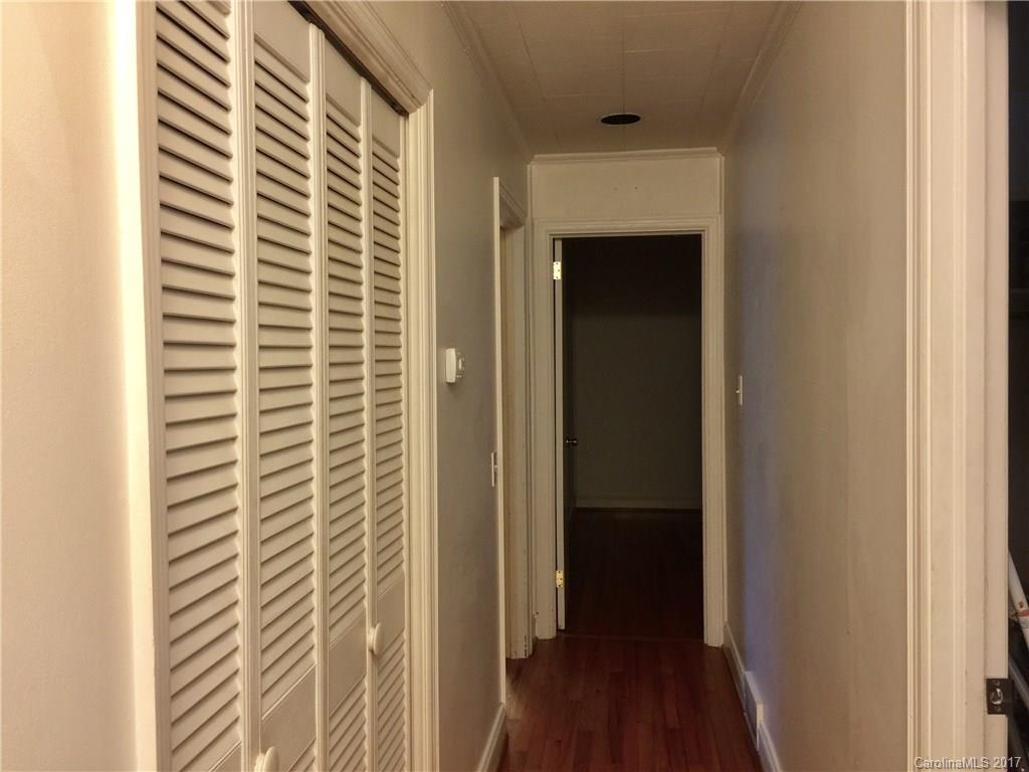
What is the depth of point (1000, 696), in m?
1.335
